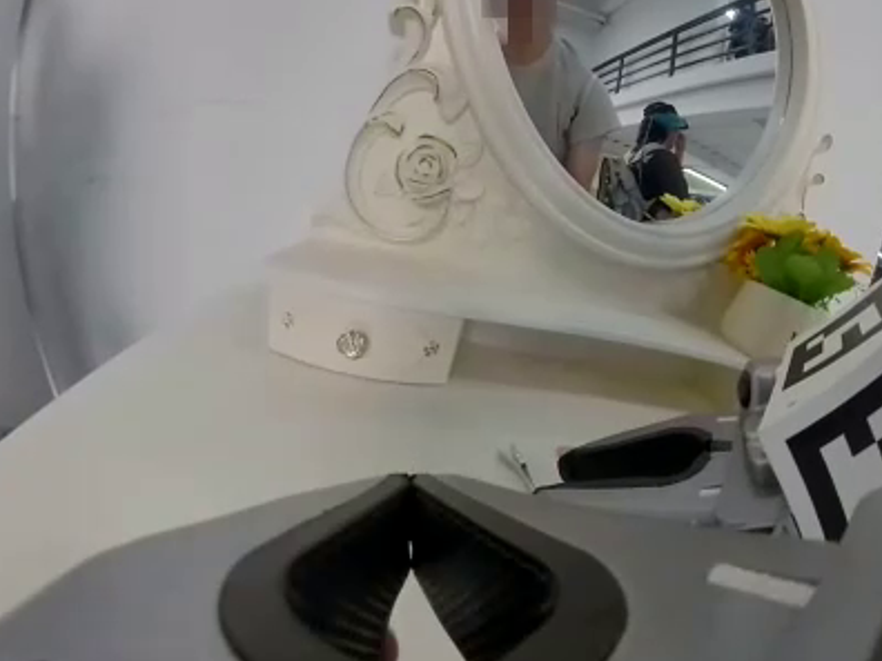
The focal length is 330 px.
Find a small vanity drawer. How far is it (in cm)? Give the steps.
Position in the image: (330, 332)
Edges: (270, 317), (453, 357)
Size in the image = sqrt((453 - 270)^2 + (357 - 317)^2) = 187 px
Physical size ≈ 16.6 cm
Distance from the camera = focal length * physical size / size in the image = 330 * 16.6 / 187 = 29.3 cm
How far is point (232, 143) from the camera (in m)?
0.407
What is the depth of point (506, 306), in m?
0.277
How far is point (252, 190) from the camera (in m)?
0.425
